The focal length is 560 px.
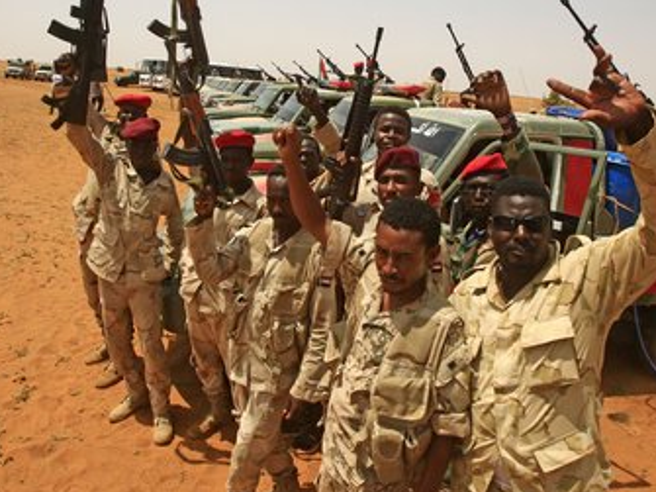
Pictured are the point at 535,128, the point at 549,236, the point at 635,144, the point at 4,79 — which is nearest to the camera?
the point at 635,144

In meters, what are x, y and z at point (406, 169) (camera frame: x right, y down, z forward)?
(0.40, -0.39, 2.84)

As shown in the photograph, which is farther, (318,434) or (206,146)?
(318,434)

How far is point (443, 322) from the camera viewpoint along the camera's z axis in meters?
2.07

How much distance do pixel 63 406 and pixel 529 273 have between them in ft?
13.3

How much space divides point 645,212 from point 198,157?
6.66ft

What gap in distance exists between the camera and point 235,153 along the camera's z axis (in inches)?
139

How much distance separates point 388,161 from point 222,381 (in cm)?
240

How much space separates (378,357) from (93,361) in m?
3.98

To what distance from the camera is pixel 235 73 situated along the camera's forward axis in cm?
3282

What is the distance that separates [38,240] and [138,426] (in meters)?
5.44

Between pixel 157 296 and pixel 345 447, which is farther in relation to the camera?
pixel 157 296

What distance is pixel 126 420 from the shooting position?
4.57m

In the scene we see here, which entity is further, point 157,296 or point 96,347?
point 96,347

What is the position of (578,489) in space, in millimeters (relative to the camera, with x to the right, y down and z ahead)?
(826, 792, 1894)

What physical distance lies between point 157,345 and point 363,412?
2.49 metres

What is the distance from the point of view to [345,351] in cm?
241

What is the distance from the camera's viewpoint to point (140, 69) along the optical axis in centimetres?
4378

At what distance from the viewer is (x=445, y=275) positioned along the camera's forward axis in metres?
2.92

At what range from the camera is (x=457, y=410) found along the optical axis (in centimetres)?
204

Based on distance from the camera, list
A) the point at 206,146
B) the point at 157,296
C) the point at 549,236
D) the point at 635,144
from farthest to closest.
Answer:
the point at 157,296 → the point at 206,146 → the point at 549,236 → the point at 635,144

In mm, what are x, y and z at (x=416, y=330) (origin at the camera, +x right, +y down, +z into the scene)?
(324, 303, 2081)

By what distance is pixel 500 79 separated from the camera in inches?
123
